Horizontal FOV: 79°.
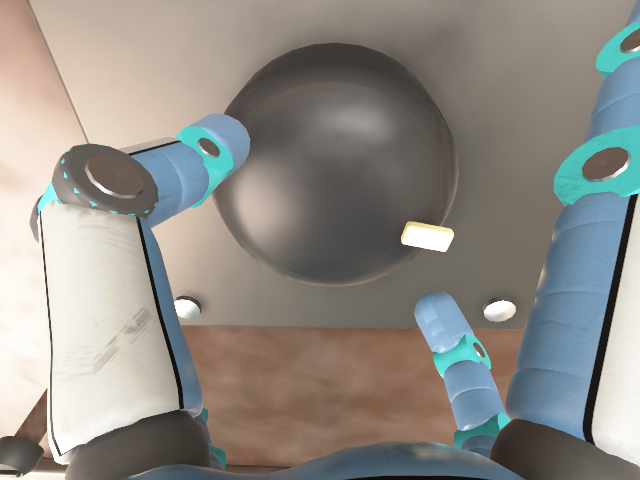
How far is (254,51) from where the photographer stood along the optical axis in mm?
138

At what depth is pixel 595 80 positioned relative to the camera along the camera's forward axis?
138 mm

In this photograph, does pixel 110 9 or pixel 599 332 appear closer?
pixel 599 332

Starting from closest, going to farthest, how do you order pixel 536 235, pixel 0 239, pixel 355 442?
1. pixel 536 235
2. pixel 0 239
3. pixel 355 442

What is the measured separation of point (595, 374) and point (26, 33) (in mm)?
198

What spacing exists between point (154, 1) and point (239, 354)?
20.1 cm

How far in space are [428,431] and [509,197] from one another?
214 mm

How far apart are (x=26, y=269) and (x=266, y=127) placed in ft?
0.623

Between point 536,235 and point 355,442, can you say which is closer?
point 536,235

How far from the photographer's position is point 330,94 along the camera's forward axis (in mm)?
113

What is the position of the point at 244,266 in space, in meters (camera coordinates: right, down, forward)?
(-0.039, 0.014, 0.200)

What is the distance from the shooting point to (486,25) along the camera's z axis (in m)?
0.129

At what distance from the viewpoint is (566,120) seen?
0.146m

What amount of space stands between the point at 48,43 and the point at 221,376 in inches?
8.47

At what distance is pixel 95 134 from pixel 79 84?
20 millimetres

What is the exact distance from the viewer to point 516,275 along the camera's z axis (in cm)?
19.3

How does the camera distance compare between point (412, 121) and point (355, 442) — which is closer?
point (412, 121)

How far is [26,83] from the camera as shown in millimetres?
158

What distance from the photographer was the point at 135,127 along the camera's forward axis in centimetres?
15.8

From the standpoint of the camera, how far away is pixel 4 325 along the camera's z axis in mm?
253

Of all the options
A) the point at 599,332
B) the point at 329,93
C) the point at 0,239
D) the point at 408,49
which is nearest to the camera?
the point at 599,332

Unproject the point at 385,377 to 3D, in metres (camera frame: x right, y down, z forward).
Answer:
(0.044, 0.093, 0.263)

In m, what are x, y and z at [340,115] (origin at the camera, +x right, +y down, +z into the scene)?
(0.006, -0.036, 0.114)
